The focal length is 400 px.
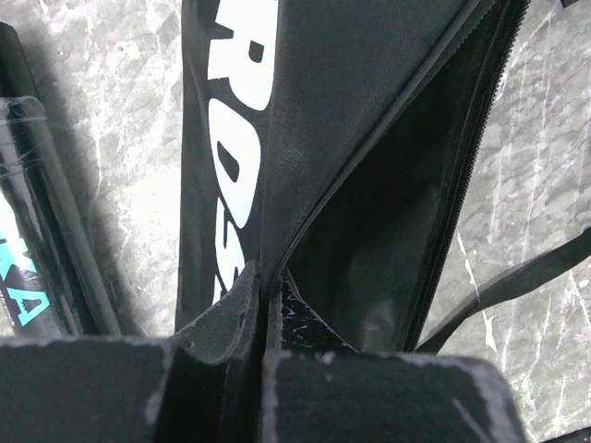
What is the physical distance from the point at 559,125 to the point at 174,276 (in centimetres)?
32.2

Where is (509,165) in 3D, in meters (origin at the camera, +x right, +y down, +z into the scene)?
(0.165, -0.043, 0.310)

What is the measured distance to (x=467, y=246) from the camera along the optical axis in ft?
1.056

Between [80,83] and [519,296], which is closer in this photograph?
[80,83]

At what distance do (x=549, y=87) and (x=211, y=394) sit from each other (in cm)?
34.4

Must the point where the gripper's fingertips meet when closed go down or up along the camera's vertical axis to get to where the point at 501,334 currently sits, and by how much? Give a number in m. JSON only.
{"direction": "down", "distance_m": 0.077}

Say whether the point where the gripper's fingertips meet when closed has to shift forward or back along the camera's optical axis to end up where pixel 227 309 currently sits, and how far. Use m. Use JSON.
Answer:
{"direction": "back", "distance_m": 0.053}

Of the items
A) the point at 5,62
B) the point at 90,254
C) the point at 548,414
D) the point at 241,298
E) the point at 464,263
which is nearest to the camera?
the point at 241,298

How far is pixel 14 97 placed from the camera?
0.251m

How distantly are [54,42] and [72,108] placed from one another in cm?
4.7

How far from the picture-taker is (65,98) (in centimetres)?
29.3

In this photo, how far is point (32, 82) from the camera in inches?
10.55

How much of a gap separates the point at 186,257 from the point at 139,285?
0.051 m

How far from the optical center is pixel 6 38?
0.251 m

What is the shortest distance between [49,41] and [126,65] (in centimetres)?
5.8

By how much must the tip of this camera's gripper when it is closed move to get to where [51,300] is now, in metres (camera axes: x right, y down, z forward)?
(-0.154, 0.034, 0.111)

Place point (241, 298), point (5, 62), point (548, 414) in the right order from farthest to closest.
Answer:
point (548, 414), point (5, 62), point (241, 298)

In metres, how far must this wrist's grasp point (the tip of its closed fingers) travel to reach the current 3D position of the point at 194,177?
0.164

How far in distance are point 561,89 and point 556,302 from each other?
170 millimetres

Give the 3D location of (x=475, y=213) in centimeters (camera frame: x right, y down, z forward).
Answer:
(14.2, -0.6, 31.7)

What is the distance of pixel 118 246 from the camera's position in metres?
0.316

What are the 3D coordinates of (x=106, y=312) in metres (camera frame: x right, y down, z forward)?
(-0.141, 0.068, 0.294)

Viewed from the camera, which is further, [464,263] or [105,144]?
[464,263]

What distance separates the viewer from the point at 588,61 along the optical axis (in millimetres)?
296

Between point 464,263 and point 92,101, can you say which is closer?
point 92,101

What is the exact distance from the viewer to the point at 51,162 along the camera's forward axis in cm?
27.0

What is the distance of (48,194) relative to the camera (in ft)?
0.869
